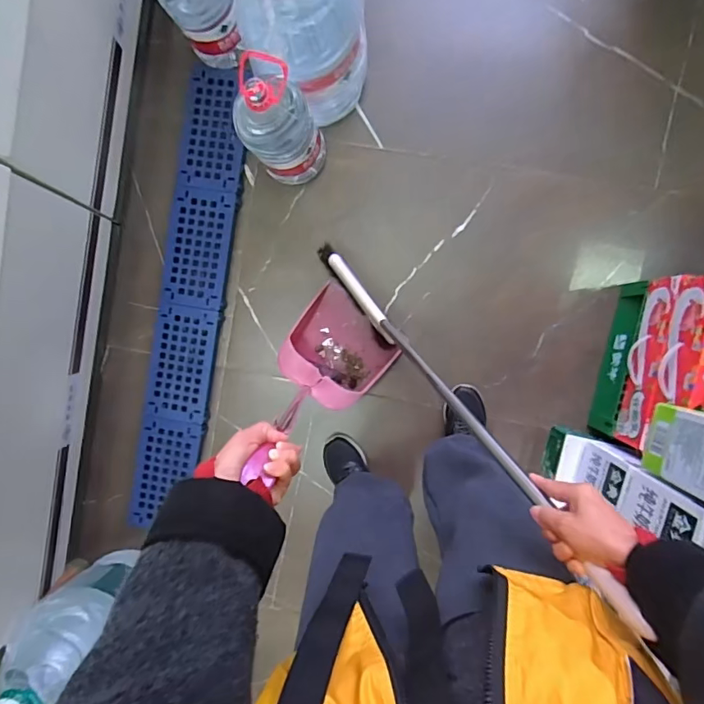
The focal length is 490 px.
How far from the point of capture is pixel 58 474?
107.6 centimetres

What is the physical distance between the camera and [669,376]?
871mm

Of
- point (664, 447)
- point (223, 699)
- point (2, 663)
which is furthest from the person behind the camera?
point (2, 663)

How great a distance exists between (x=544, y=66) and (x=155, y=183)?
930 mm

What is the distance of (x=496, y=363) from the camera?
116.3cm

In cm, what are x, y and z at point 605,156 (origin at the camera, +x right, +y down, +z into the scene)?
(55.8, -43.2, 108.5)

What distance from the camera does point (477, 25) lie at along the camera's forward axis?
106.2 centimetres

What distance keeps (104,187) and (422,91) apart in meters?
0.726

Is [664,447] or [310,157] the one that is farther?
[310,157]

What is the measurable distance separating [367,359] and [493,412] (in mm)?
323

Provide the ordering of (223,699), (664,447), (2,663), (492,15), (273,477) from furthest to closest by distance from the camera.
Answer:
1. (492,15)
2. (2,663)
3. (664,447)
4. (273,477)
5. (223,699)

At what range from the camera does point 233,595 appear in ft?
1.139

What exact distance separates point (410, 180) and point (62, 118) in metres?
0.699

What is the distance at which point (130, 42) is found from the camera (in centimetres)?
103.0

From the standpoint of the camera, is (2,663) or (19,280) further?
(2,663)

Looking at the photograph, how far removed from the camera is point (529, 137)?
3.543 feet

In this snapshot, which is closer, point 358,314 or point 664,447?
point 664,447

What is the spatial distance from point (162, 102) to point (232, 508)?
1.132 meters

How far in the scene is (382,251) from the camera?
1163 millimetres

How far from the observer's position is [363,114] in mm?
1125

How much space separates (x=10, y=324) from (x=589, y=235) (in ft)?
3.771

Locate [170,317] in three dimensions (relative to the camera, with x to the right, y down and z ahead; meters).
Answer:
(-0.433, -0.083, 1.172)

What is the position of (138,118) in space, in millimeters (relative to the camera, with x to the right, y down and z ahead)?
(-504, -551, 1160)
